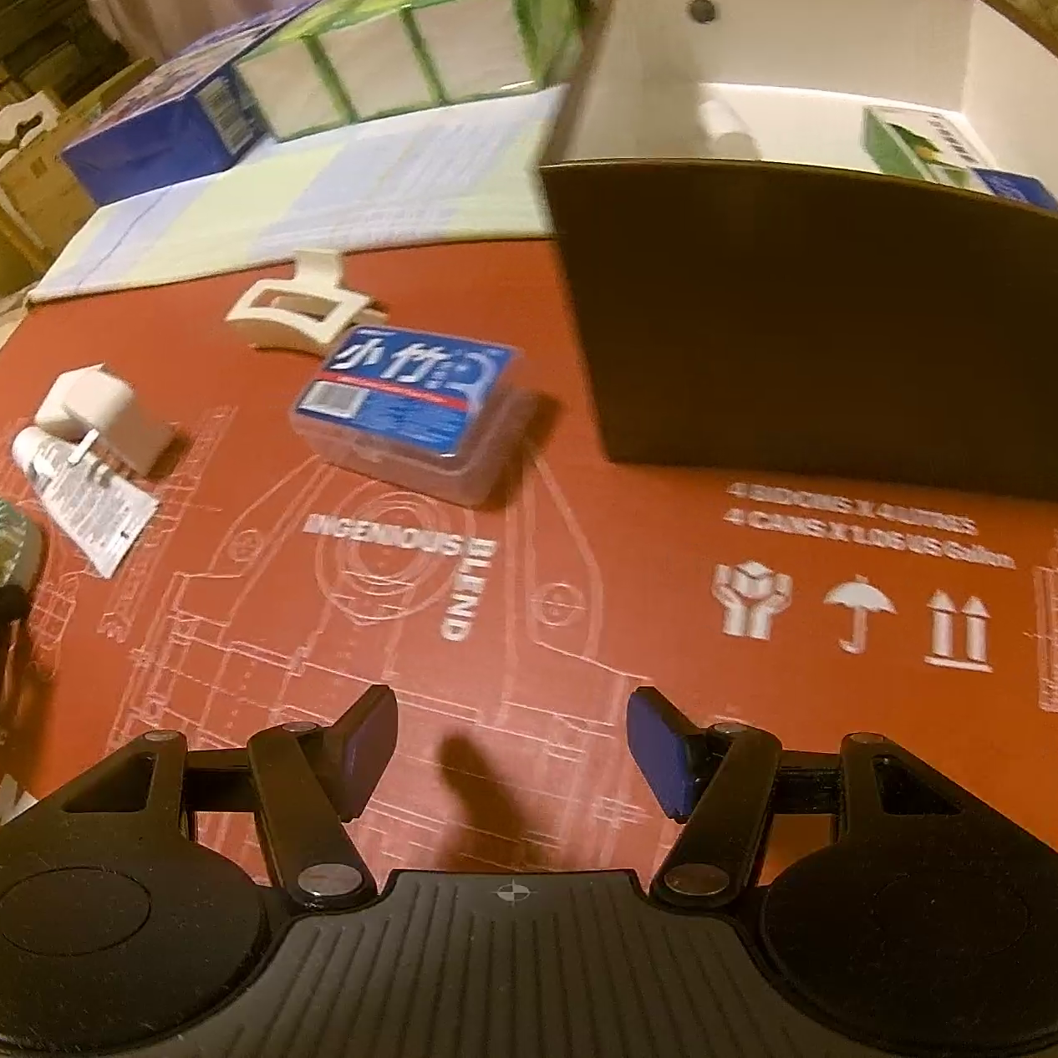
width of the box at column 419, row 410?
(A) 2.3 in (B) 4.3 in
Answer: (A)
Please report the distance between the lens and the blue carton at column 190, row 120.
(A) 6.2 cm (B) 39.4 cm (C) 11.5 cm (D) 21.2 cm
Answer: (B)
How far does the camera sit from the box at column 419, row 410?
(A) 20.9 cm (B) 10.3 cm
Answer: (A)
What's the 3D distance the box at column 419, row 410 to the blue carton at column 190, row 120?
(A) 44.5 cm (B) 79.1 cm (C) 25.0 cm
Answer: (A)
